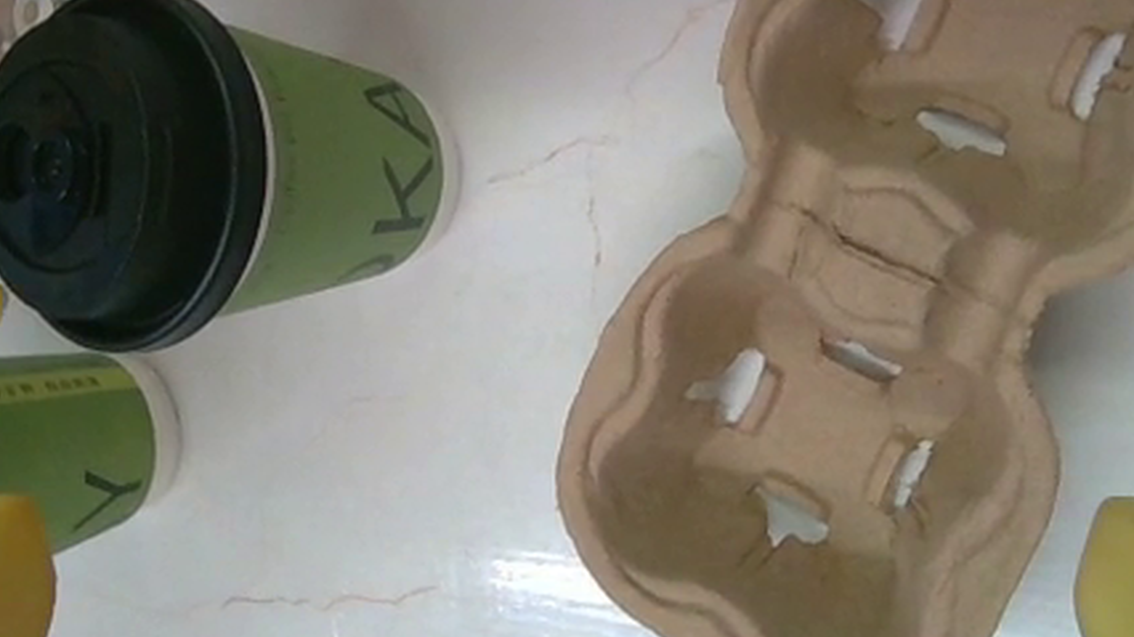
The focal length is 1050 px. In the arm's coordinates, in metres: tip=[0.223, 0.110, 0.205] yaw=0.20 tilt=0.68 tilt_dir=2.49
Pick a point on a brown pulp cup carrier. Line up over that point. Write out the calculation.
Brown pulp cup carrier: pixel (1018, 6)
Spot straight below the gripper: (889, 352)
Error right in the picture ≈ 0.024 m
Error up in the picture ≈ 0.082 m
Picture right, in the arm's axes = (cos(yaw), sin(yaw)) = (cos(0.20), sin(0.20)) = (0.980, 0.199)
Picture up, in the arm's axes = (-sin(yaw), cos(yaw)) = (-0.199, 0.980)
Move = error right × picture right + error up × picture up = 0.024 × (0.980, 0.199) + 0.082 × (-0.199, 0.980) = (0.007, 0.085) m
Goal = tip + move = (0.223, 0.110) + (0.007, 0.085) = (0.230, 0.195) m
Distance to move = √(0.007² + 0.085²) = 0.085 m
Already lined up (within 0.02 m)? 0.085 ≥ 0.02, so no
